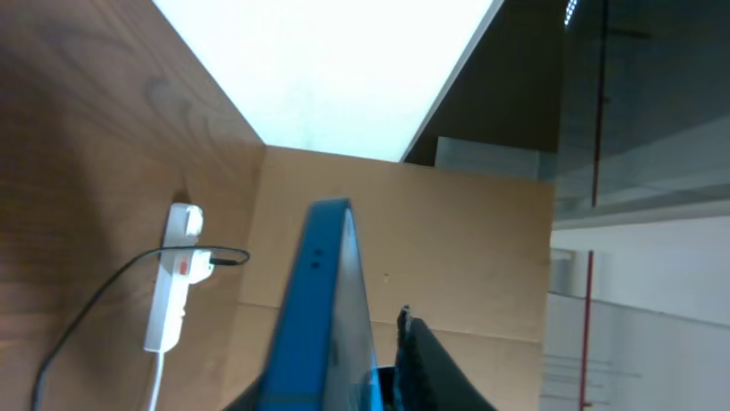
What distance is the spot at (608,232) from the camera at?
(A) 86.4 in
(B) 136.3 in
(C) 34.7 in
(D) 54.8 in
(A) 86.4 in

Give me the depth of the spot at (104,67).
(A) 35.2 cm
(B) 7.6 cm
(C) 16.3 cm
(A) 35.2 cm

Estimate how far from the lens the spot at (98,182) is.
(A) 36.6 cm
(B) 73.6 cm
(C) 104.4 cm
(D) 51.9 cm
(A) 36.6 cm

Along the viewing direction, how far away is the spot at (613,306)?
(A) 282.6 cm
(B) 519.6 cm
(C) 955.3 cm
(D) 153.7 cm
(A) 282.6 cm

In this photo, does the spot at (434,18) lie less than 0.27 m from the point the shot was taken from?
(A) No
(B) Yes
(A) No

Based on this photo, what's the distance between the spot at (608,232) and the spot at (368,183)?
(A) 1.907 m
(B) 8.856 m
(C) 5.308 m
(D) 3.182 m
(A) 1.907 m

